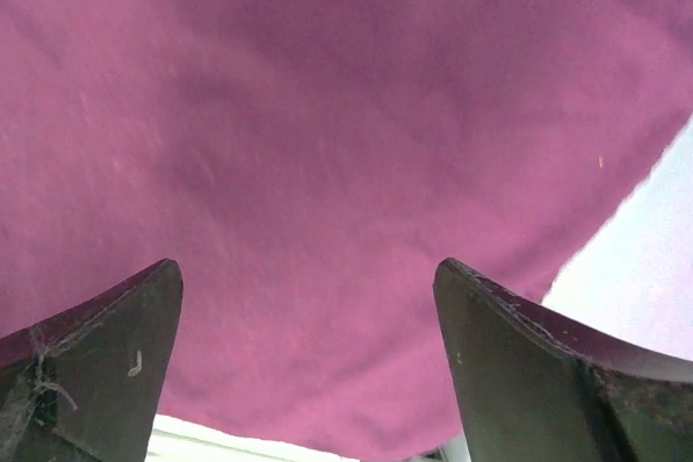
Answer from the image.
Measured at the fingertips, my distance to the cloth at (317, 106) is 3.5 inches.
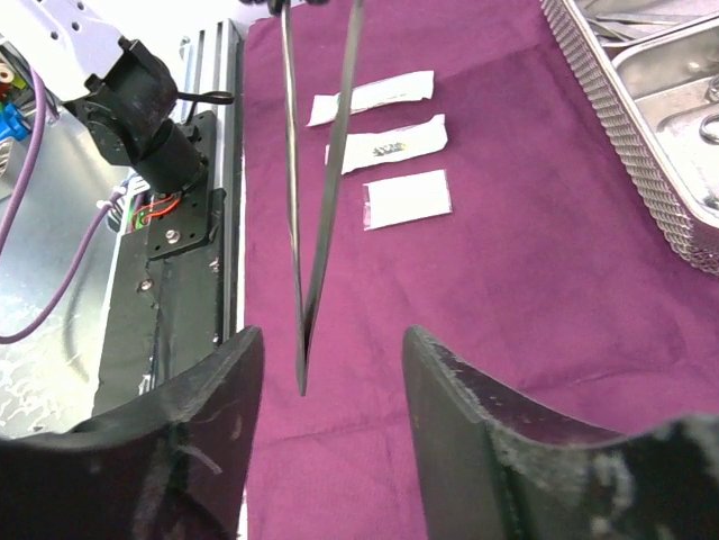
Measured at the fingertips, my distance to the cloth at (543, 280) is 9.1 inches.
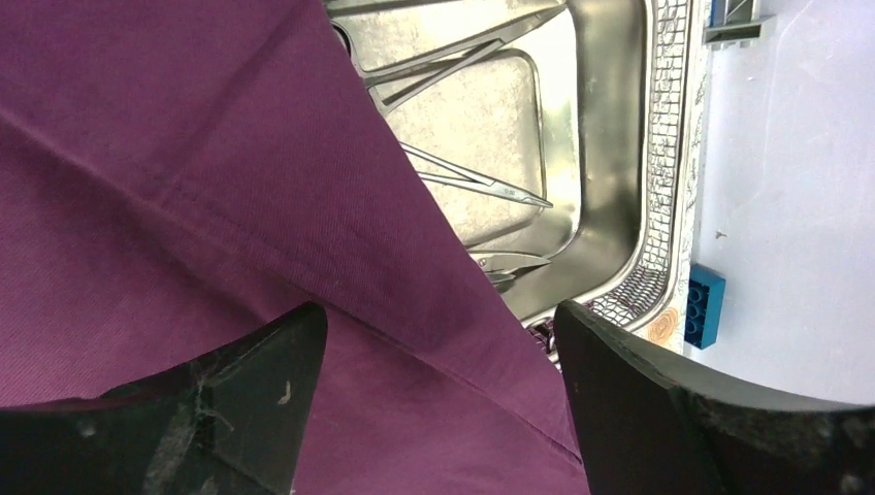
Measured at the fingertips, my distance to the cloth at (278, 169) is 2.8 inches.
